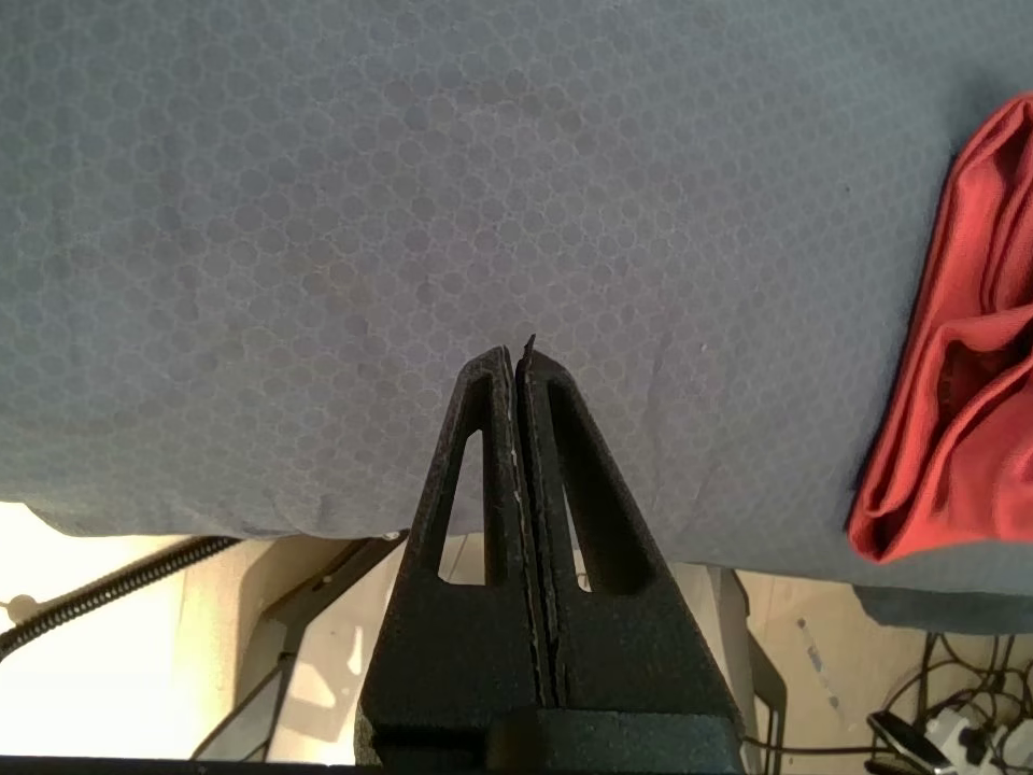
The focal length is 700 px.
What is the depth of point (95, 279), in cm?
18.0
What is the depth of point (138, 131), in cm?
17.2
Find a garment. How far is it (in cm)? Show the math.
Position in the image: (1021, 398)
Endpoints: (992, 113), (992, 540)
Apparent size = 540 - 113 = 427 px
Actual size ~ 16.8 cm
Depth = focal length * actual size / apparent size = 700 * 16.8 / 427 = 27.5 cm
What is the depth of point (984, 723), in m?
1.119
